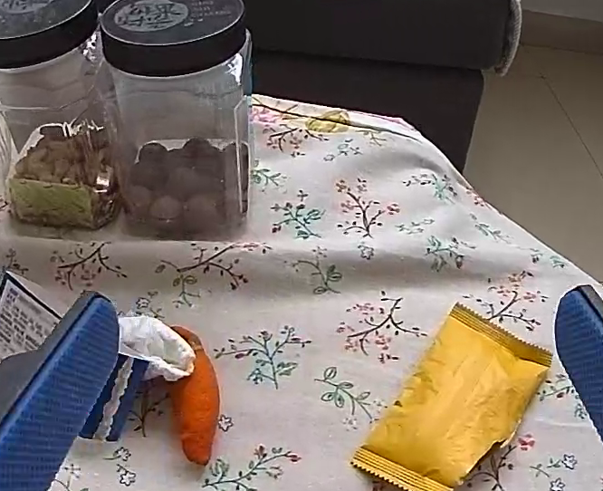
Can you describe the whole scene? A surface covered with a pale floral cloth holds two clear jars with black lids, a shiny yellow packet, and an orange, carrot-like object next to something white and crumpled. Blue gripper jaws come in from both sides, with part of a printed item near the left one. Behind the surface are a dark piece of furniture and a light tiled floor.
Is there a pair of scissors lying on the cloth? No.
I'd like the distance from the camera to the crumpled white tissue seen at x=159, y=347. ~30.0 centimetres.
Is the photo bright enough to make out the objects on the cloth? Yes, it's bright enough.
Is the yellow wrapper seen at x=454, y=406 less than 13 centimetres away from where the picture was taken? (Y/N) N.
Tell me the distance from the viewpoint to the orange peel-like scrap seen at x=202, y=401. ~29.2 centimetres.
